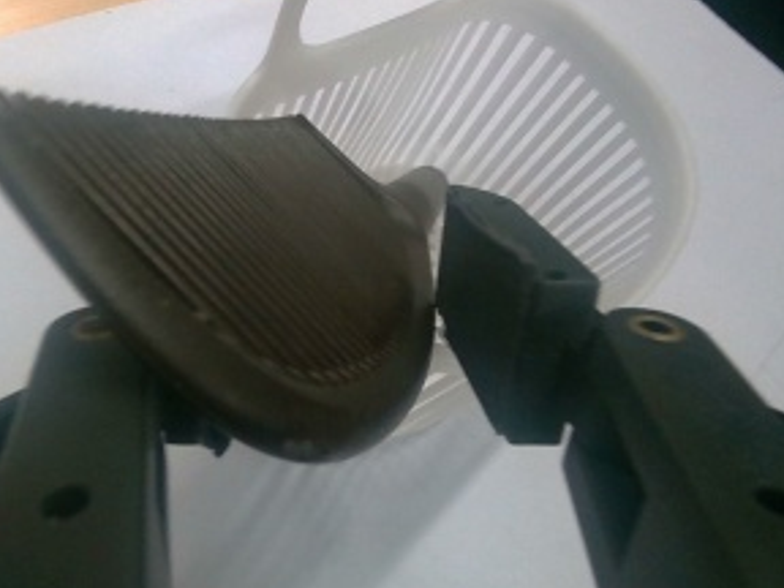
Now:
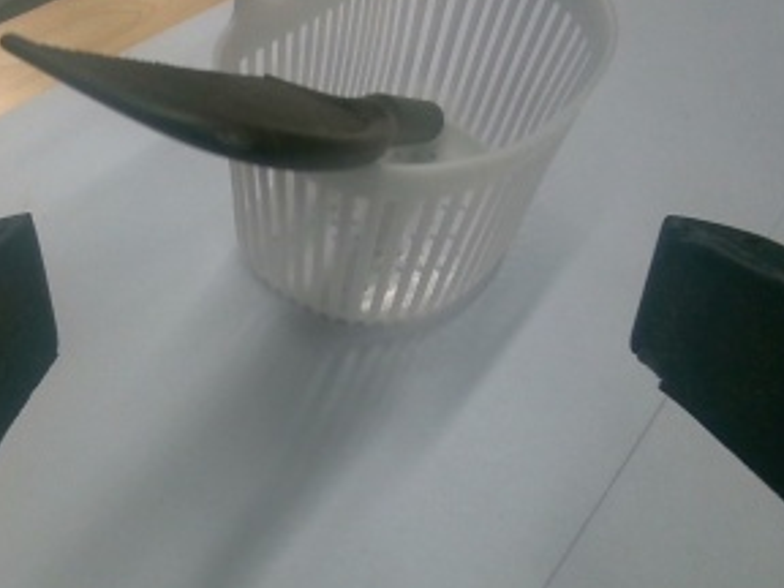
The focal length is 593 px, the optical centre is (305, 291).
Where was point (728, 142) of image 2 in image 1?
[719, 280]
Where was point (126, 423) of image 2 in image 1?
hidden
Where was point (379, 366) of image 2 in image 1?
[329, 479]
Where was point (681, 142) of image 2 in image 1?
[677, 270]
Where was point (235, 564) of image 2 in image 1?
out of view
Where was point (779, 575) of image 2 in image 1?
out of view
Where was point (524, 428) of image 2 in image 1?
[470, 581]
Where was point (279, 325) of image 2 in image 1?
hidden
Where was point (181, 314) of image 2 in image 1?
hidden
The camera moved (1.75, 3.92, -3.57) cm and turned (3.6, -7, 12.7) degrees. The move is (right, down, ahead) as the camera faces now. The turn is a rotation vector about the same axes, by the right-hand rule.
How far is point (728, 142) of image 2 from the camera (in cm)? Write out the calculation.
Match in image 1: (719, 280)
Lens distortion: small
With the camera's turn undone = (719, 280) rotated by (-3.6, 7, -12.7) degrees = (825, 210)
Parallax in x = 825 - 728 = 97 px
Pixels from centre = 825 - 305 = 520 px
Depth = (focal length * move right - pixels from centre * move ahead) / parallax = (593 * 1.75 - 520 * (-3.57)) / 97 = (1037.75 - (-1856.4)) / 97 = 2894.15 / 97 = 29.8 cm
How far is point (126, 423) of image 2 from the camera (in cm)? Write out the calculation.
Match in image 1: hidden, so can't triangulate
Estimated depth ≈ 20.3 cm
